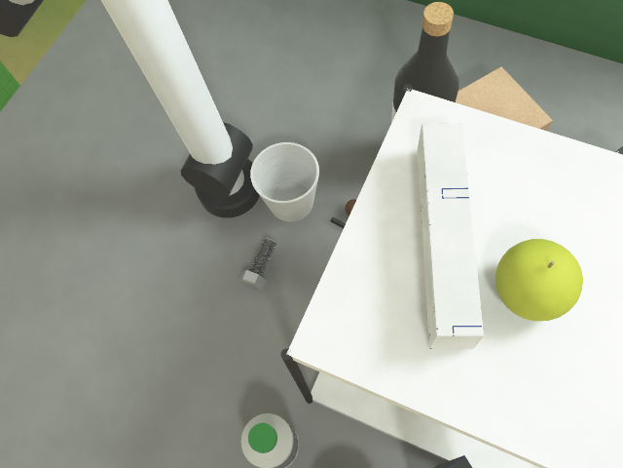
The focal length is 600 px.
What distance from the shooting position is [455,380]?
1.631ft

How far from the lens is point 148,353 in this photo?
0.80 m

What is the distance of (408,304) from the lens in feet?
1.72

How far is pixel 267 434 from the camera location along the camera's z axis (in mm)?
637

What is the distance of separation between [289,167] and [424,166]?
1.164 ft

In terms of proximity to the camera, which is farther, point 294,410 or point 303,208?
point 303,208

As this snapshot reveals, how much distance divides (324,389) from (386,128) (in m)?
0.40

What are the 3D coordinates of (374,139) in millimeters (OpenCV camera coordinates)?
(95, -142, 909)

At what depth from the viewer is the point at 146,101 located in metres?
0.97

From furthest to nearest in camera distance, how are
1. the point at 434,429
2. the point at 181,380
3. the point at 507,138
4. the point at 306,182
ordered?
1. the point at 306,182
2. the point at 181,380
3. the point at 434,429
4. the point at 507,138

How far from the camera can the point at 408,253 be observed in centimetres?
54.4

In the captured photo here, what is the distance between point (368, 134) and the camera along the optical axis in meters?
0.91

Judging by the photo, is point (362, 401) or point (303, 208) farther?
point (303, 208)

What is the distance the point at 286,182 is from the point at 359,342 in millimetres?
412

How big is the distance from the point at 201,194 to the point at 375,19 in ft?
1.40

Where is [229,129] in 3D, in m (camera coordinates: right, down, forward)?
(-0.108, -0.137, 0.787)

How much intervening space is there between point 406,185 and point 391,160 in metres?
0.03

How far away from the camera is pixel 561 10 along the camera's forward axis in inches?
35.64

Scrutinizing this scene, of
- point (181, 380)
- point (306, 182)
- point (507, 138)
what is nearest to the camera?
point (507, 138)

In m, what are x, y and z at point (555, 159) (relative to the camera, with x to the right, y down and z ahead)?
(0.232, -0.071, 0.572)

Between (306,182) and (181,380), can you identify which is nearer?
(181,380)

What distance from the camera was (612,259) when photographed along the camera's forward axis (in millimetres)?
529

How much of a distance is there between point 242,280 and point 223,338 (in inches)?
3.25
